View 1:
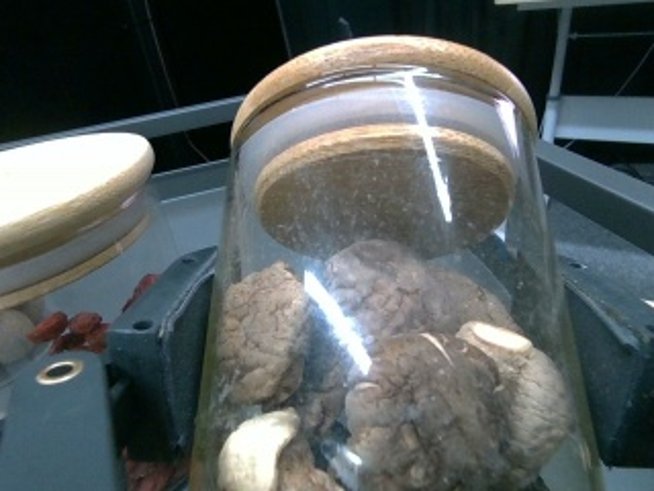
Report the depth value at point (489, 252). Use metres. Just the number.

0.068

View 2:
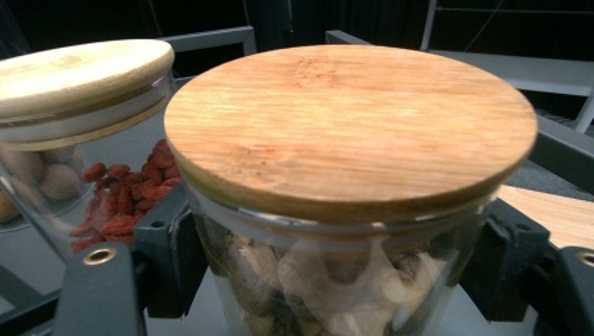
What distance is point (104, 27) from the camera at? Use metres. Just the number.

1.154

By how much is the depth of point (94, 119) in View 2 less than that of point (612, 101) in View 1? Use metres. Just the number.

1.354

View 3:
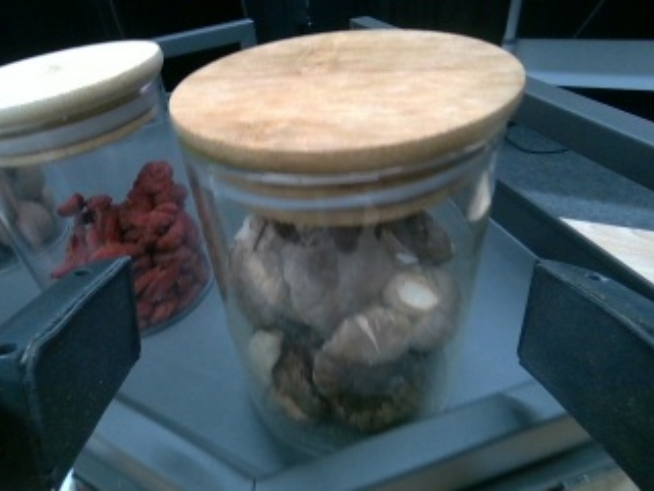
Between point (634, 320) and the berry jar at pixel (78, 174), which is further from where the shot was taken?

berry jar at pixel (78, 174)

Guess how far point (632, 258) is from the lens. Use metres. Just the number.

0.352

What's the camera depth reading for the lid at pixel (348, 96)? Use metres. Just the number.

0.078

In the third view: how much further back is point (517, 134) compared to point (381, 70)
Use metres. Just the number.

1.735

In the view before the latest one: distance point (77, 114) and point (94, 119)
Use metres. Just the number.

0.004

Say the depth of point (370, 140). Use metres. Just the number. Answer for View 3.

0.064

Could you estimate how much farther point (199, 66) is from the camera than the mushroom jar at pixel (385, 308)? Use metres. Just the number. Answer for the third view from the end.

1.276

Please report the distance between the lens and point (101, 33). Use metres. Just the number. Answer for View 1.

1.182

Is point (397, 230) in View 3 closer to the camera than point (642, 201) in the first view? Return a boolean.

true

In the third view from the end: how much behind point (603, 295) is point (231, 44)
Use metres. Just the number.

1.276

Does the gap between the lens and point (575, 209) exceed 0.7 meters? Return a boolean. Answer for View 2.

false

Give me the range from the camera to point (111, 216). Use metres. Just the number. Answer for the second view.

0.105

